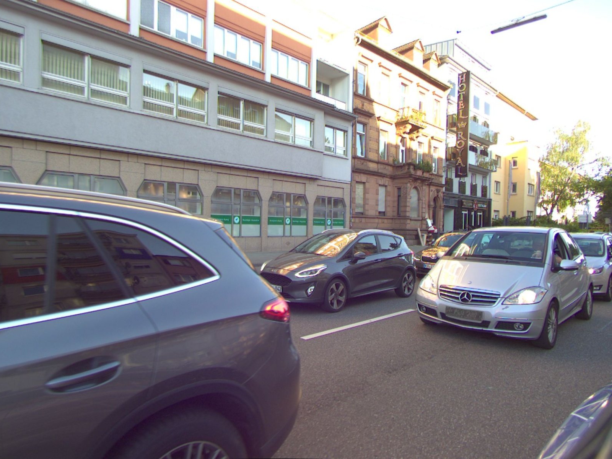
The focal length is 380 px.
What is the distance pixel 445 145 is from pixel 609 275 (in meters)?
26.8

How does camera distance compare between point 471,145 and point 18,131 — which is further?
point 471,145

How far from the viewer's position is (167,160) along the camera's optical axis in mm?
15381

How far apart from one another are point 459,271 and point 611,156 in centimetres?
5145

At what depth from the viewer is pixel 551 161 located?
148 ft

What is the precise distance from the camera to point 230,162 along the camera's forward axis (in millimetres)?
17256

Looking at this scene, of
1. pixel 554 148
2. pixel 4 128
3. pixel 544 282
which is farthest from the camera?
pixel 554 148

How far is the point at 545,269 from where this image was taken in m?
5.32

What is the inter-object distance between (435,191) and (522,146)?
1806 cm

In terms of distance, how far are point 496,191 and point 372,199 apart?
74.7 feet

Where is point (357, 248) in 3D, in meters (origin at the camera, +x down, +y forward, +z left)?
(0.41, 8.45, -1.11)

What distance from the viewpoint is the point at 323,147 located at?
21737 mm

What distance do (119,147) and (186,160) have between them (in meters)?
2.94

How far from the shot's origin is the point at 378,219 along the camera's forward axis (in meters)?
26.7

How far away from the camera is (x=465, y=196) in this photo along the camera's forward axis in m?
36.4

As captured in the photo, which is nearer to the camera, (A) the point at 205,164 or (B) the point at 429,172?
(A) the point at 205,164

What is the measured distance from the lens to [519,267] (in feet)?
17.9

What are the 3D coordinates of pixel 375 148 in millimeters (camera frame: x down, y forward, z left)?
(-5331, 26222, -4667)

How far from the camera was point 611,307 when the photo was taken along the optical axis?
7.97 metres

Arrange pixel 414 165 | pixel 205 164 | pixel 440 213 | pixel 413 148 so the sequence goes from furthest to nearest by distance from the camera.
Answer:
pixel 440 213 → pixel 413 148 → pixel 414 165 → pixel 205 164

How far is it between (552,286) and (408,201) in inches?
891

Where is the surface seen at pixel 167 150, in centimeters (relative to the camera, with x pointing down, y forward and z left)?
(-307, 1500, 560)

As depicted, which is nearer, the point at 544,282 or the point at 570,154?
the point at 544,282
